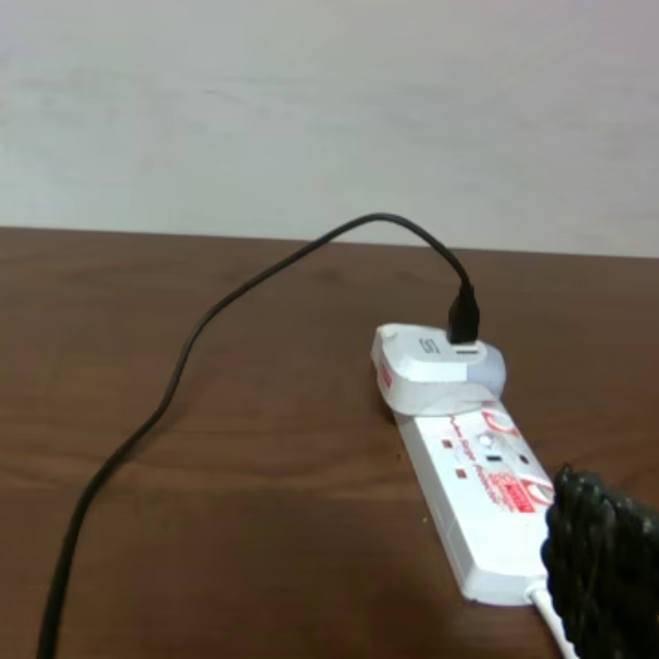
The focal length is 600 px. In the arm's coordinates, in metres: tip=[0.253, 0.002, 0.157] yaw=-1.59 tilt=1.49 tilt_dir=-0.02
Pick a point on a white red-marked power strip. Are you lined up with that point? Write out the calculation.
White red-marked power strip: at (487, 475)
Going straight down, the gripper lands: below the image
Offset right in the image ≈ 0.129 m
Offset up in the image ≈ 0.163 m
Image right, in the arm's axes = (cos(yaw), sin(yaw)) = (cos(-1.59), sin(-1.59)) = (-0.019, -1.000)
Image up, in the arm's axes = (-sin(yaw), cos(yaw)) = (1.000, -0.019)
Move = offset right · image right + offset up · image up = 0.129 · (-0.019, -1.000) + 0.163 · (1.000, -0.019) = (0.161, -0.132) m
Target = tip + move = (0.253, 0.002) + (0.161, -0.132) = (0.414, -0.130) m
Distance to move = √(0.161² + (-0.132)²) = 0.208 m
Lined up (within 0.02 m)? 0.208 ≥ 0.02, so no
